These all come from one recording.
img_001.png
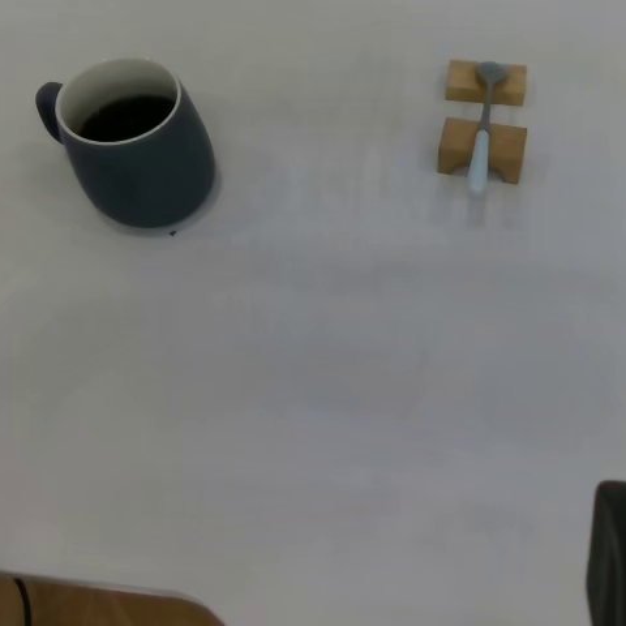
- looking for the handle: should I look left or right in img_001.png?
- left
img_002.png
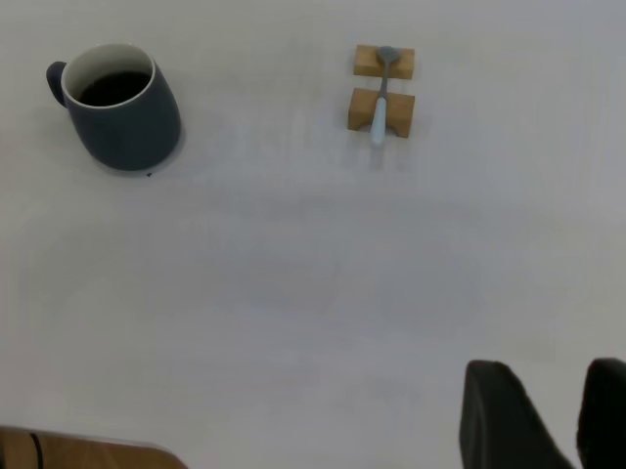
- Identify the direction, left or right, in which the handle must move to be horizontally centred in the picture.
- right
